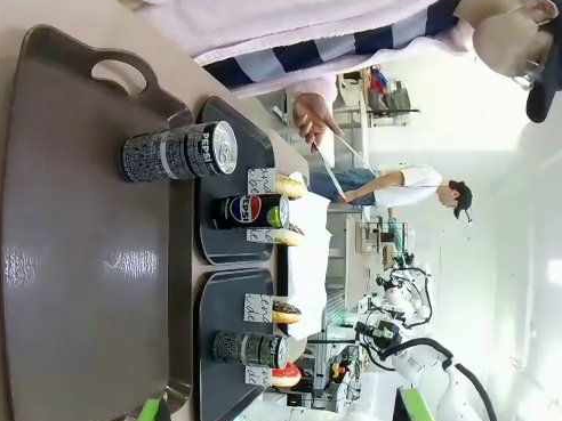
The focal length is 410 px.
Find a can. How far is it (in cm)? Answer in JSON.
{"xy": [192, 151], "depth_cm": 36.7}
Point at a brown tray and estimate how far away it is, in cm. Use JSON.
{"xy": [98, 322], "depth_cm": 39.6}
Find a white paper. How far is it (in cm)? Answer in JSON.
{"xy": [258, 305], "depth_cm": 75.9}
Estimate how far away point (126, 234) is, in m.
0.435
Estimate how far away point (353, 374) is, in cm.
339.3
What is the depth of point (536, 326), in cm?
313.8
